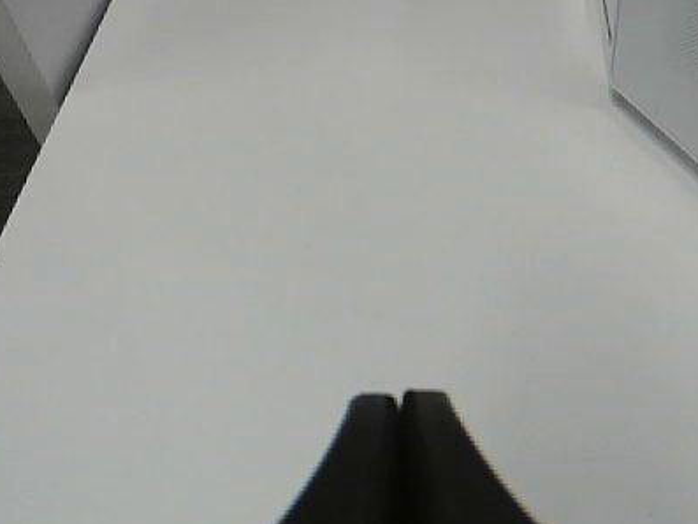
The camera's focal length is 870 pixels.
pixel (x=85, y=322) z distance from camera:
47.1 centimetres
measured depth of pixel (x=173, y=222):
51.0 centimetres
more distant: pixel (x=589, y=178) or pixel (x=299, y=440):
pixel (x=589, y=178)
